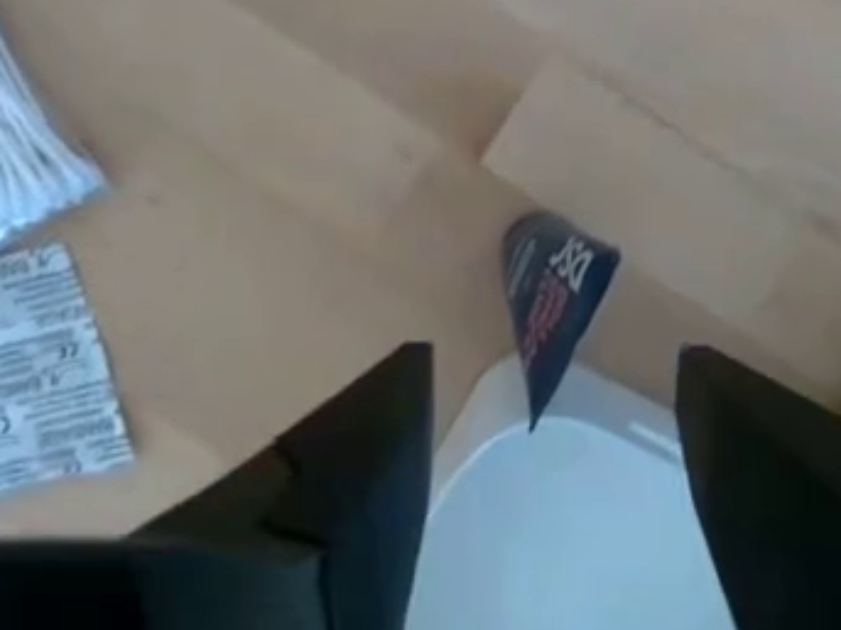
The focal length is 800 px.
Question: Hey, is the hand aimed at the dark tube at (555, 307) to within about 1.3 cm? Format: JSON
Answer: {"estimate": false}

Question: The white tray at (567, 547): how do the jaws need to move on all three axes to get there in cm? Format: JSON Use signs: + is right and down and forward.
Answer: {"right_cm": 1.9, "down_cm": 15.7, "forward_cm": 14.6}

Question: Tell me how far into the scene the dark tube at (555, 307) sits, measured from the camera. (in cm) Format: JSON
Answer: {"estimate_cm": 19.8}

